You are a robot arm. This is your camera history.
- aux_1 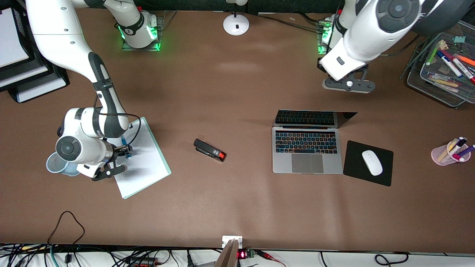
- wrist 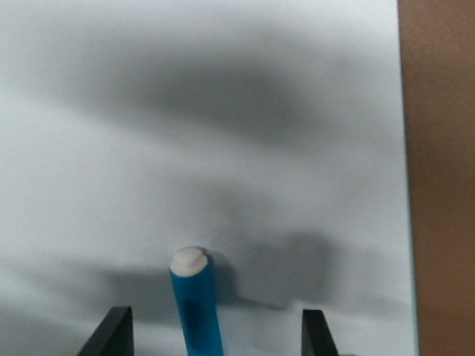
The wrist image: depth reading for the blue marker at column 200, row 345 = 18 cm
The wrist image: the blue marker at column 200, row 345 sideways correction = 1 cm to the left
